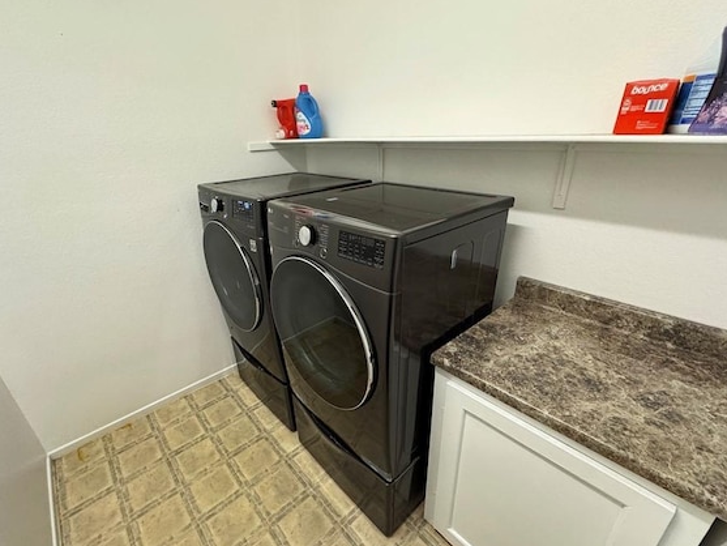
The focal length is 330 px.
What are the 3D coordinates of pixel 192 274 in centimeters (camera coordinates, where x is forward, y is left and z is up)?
(178, 94, -1)

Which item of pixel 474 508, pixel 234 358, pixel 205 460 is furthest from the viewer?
pixel 234 358

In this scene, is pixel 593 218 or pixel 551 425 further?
pixel 593 218

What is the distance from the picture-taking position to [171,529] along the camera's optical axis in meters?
1.27

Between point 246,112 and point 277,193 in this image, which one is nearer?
point 277,193

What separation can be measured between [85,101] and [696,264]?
2187 mm

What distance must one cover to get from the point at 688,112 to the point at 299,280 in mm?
1114

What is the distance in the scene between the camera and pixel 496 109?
1.26 metres

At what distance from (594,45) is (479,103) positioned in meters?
0.37

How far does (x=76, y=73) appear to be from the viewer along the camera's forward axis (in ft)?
4.16

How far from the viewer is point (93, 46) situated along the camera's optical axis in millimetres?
1284

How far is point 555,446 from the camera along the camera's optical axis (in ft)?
2.50

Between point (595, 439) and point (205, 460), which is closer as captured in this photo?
point (595, 439)

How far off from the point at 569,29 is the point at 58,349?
2.31 metres

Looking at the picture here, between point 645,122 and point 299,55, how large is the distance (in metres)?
1.72

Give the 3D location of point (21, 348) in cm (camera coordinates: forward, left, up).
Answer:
(134, 144, -32)

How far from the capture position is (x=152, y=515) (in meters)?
1.32

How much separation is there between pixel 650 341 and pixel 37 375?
238cm

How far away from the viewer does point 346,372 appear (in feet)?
3.47

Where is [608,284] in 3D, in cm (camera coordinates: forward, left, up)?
(114, -83, -4)

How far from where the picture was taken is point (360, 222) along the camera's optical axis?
2.87 feet

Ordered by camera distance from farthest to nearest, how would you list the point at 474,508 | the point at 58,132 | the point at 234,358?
the point at 234,358
the point at 58,132
the point at 474,508

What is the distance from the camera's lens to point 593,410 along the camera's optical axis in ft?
2.51
